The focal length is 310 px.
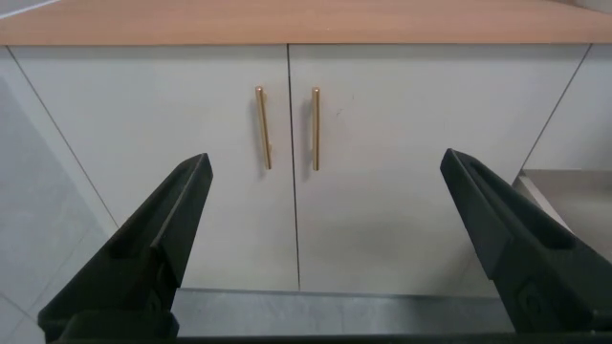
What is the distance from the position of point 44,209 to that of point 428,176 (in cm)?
63.4

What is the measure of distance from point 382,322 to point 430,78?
671 mm

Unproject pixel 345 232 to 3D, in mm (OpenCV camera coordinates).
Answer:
(82, 117, 636)

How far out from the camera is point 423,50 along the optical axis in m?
0.387

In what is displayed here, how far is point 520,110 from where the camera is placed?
0.447 meters

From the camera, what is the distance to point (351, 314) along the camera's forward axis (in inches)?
33.15

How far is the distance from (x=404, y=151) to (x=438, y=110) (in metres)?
0.082

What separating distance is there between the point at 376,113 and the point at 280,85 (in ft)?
0.465

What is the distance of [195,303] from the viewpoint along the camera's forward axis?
856mm

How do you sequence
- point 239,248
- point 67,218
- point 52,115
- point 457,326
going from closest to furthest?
point 52,115
point 67,218
point 239,248
point 457,326

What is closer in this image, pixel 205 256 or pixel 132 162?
pixel 132 162

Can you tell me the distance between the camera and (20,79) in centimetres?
42.0

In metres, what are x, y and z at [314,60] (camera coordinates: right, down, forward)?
(0.011, -0.145, 0.395)

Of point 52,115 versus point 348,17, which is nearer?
point 348,17

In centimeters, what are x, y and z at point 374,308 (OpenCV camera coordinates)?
(18.9, 36.7, 85.6)

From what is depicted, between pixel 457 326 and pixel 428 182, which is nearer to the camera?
pixel 428 182

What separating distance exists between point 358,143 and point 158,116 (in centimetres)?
30.0

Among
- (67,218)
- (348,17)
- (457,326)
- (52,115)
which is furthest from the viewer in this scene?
(457,326)

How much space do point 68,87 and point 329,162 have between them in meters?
0.388

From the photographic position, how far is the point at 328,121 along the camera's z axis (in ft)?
1.502

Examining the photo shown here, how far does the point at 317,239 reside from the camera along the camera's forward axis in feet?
2.134

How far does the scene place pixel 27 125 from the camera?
45.9cm

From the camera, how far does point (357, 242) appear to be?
2.154ft
